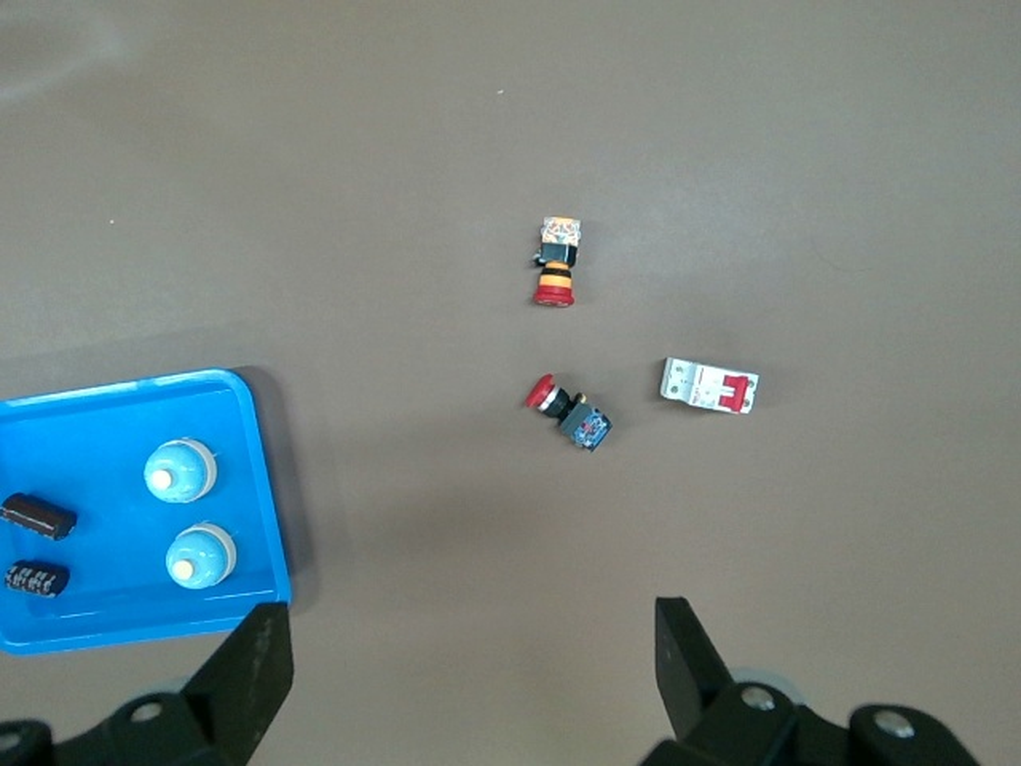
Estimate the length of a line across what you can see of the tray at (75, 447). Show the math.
Real span ≈ 26.0 cm
Opposite edges: (112, 385), (148, 639)
Span in pixels = √((148 - 112)² + (639 - 385)²) = 257 px
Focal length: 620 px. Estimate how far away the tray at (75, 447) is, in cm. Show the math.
Depth = focal length · real span / span in pixels = 620 · 26.0 / 257 = 62.7 cm
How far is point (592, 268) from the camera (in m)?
0.584
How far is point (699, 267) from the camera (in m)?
0.577
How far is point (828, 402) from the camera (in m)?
0.582
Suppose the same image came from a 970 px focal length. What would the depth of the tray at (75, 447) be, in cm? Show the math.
Depth = focal length · real span / span in pixels = 970 · 26.0 / 257 = 98.1 cm
